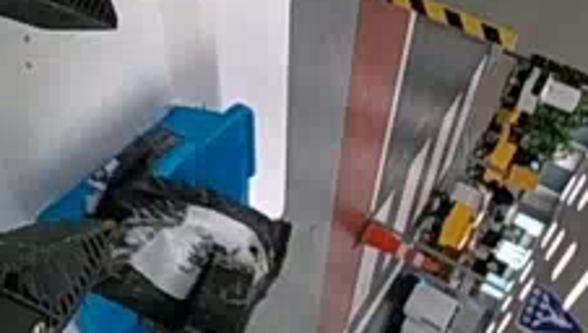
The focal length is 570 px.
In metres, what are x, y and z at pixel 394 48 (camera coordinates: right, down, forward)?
(0.655, -0.777, 3.630)

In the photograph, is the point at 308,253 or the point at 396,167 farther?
the point at 396,167

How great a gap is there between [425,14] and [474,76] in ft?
14.095

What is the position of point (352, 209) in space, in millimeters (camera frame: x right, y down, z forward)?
(457, 329, 4429)

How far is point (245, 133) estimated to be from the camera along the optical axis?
57.3cm

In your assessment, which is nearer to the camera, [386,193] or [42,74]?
[42,74]

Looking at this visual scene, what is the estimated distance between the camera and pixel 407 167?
17.890ft

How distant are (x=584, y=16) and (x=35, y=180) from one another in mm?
2321

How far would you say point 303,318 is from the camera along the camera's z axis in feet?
15.057

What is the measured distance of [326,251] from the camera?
169.25 inches

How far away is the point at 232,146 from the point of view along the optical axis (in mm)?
588

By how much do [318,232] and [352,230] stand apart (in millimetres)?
818

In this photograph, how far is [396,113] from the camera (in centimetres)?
433.3

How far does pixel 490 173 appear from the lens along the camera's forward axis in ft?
30.059

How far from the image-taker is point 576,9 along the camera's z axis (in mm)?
2213

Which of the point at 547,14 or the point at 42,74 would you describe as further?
the point at 547,14

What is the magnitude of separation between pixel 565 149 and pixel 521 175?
103.2cm

